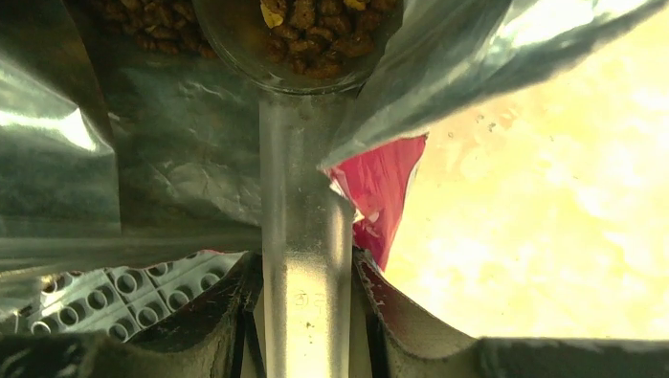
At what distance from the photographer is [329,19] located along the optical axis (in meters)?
0.106

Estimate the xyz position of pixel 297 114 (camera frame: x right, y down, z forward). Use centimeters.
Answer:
(-0.9, -1.8, 10.1)

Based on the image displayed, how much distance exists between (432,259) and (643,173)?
4.15 inches

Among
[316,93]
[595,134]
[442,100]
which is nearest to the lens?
[442,100]

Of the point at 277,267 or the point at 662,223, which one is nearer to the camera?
the point at 277,267

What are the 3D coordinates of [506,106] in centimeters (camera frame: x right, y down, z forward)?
(8.2, -3.9, 19.9)

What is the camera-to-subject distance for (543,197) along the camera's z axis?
20.4cm

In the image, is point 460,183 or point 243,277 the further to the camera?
point 460,183

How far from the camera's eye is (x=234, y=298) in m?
0.097

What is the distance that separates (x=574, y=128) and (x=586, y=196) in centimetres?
3.3

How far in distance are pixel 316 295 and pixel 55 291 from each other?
21.4 centimetres

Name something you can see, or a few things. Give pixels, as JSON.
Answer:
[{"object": "clear scoop", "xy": [305, 253]}]

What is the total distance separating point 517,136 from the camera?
7.92 inches

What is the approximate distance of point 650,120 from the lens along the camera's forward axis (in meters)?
0.193

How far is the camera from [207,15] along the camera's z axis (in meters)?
0.102

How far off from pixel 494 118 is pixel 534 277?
0.271 feet

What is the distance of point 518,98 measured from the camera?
0.650 feet

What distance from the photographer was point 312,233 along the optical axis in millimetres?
107
